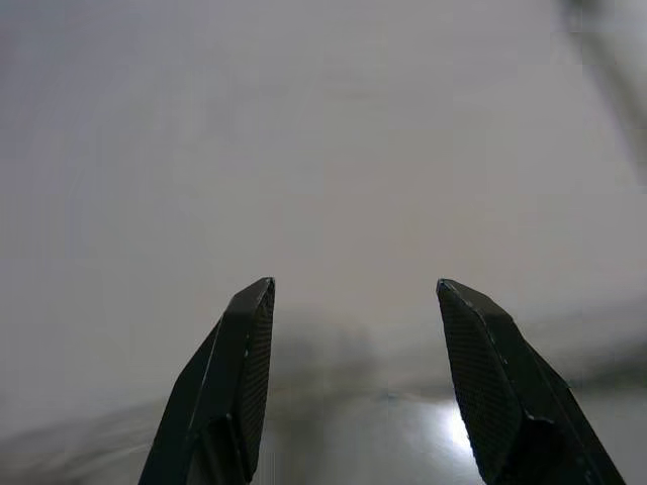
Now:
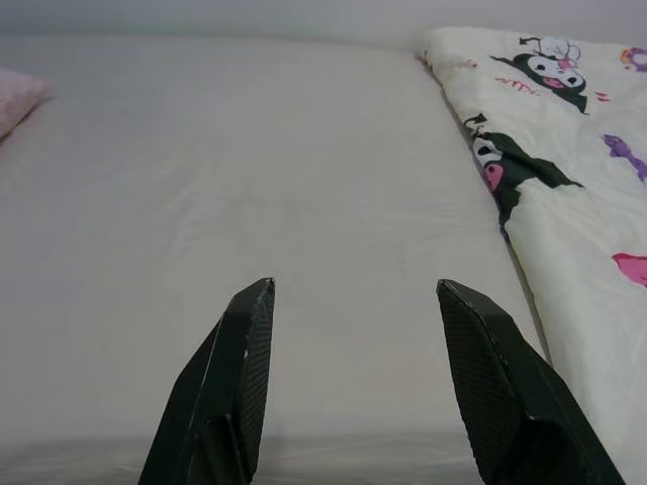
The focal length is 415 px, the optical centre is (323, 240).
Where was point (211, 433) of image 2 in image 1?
on the gripper
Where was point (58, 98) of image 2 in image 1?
out of view
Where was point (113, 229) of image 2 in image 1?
[105, 185]
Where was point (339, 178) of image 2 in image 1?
[340, 37]
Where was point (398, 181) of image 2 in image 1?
[417, 15]
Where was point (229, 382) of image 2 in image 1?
on the gripper
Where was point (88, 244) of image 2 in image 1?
[85, 209]
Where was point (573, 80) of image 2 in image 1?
out of view
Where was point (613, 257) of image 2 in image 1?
out of view
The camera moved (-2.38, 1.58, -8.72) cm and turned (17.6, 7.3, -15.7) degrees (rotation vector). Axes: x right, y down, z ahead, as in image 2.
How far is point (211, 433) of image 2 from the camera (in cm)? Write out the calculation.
Same point in image 1: it moves with the camera, so can't triangulate
Depth: about 6.7 cm
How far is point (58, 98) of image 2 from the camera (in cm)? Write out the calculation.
Same point in image 1: out of view, so can't triangulate
Depth: about 71.2 cm
